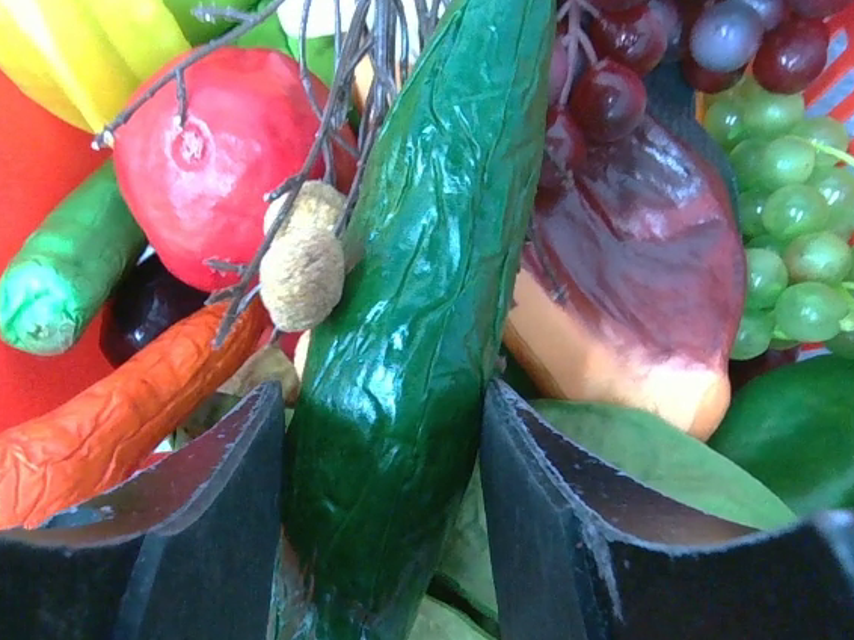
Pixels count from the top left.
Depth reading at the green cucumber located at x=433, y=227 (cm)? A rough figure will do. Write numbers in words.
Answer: Twelve centimetres
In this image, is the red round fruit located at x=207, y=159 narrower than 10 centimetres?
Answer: Yes
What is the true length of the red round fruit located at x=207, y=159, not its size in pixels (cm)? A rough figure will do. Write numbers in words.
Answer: Seven centimetres
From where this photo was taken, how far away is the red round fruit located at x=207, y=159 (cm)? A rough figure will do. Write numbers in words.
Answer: Seventeen centimetres
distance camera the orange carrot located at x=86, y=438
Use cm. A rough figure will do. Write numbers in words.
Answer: Sixteen centimetres
